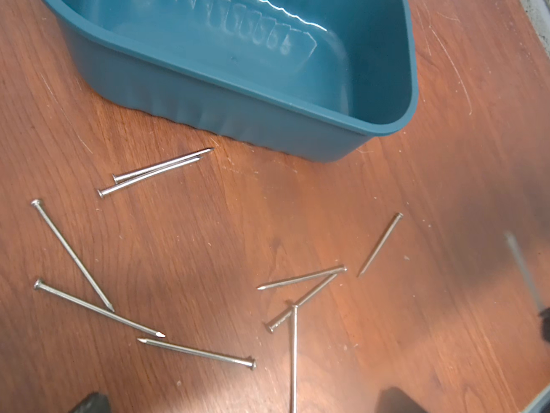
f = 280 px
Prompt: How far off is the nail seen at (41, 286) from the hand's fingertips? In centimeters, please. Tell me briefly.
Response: Estimated at 13.2cm.

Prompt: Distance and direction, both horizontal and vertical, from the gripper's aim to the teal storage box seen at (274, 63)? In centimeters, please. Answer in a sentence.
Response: Go 2.4cm to the right and 10.2cm up.

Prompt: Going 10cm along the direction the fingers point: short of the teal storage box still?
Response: yes

